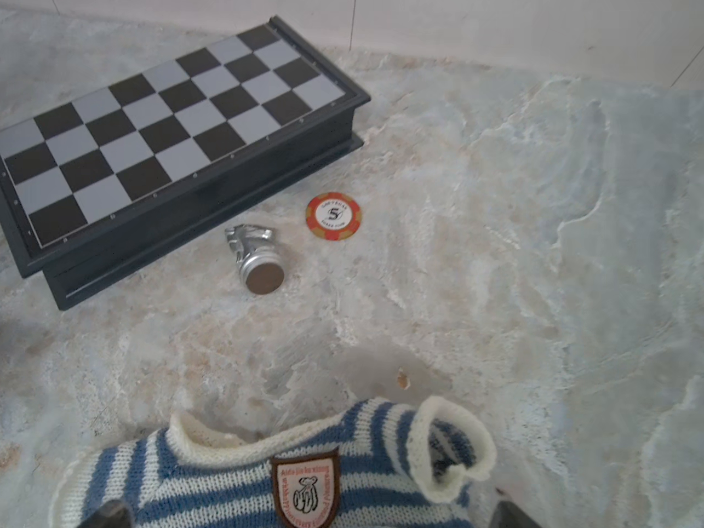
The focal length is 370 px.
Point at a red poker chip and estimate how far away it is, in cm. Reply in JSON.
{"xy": [333, 212], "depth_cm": 26.7}
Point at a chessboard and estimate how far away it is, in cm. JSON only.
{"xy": [125, 151], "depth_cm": 24.6}
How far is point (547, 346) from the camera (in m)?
0.226
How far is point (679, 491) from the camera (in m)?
0.192
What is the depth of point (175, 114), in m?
0.262
